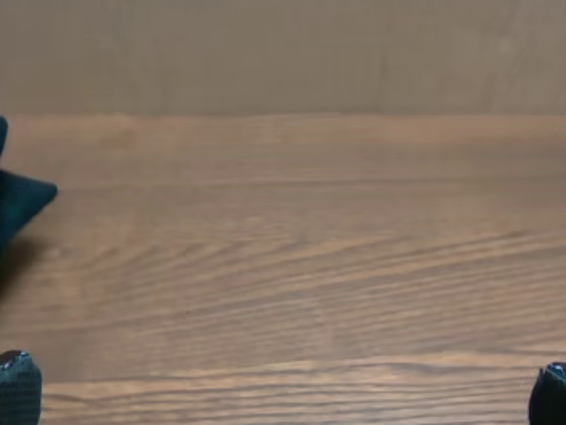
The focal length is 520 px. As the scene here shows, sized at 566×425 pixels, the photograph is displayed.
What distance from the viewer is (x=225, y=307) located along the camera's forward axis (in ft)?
1.124

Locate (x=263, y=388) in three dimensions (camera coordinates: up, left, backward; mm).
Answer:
(-97, 11, -291)

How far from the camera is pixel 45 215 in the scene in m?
0.418

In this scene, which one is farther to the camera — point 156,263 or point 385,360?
point 156,263

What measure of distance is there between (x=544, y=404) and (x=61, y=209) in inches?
16.03

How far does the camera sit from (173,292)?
0.352 m

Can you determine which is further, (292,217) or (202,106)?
(202,106)

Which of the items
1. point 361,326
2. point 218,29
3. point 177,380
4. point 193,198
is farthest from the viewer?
point 218,29

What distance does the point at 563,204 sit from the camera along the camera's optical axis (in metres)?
0.475

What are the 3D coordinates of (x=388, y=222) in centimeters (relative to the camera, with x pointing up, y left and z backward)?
(-0.8, -8.8, -43.5)

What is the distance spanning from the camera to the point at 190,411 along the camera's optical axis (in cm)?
27.7

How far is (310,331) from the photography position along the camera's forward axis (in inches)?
12.92

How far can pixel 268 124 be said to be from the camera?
1.942ft

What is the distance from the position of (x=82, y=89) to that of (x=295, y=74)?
238 mm

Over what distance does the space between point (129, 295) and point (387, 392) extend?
0.574 feet

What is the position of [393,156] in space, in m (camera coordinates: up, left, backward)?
(0.058, -0.114, -0.536)

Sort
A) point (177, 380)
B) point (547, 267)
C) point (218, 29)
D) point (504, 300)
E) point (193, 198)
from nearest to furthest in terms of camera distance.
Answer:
point (177, 380)
point (504, 300)
point (547, 267)
point (193, 198)
point (218, 29)

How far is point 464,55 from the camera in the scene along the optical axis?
614 millimetres

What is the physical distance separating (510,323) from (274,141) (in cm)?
30.2

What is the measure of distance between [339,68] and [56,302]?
0.405m

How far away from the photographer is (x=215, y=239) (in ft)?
1.326

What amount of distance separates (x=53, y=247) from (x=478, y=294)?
30.8 centimetres

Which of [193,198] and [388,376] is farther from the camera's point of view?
[193,198]
